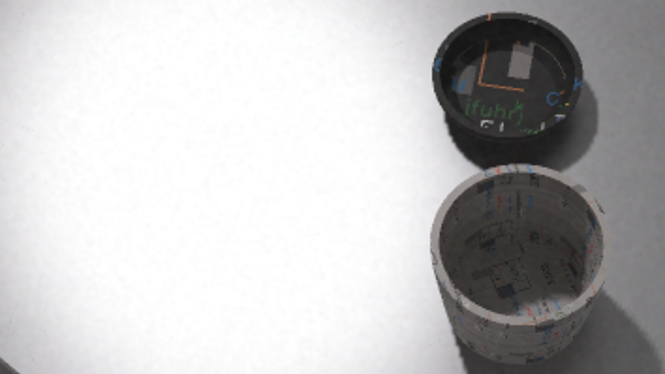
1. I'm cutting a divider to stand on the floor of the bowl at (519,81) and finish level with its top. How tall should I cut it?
1.9 cm
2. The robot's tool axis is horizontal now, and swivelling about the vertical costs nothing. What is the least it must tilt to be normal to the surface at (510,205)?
7°
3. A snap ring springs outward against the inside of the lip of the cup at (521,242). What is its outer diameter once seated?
8.9 cm
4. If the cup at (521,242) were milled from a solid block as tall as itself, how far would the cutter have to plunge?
6.7 cm
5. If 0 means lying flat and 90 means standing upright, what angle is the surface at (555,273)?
0°
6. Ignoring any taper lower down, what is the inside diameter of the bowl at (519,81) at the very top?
8.3 cm
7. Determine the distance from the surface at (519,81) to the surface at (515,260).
12.4 cm
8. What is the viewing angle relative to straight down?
31°
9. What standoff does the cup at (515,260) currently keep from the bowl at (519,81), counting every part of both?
5.0 cm
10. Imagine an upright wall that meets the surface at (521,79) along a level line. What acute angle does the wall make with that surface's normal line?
0°
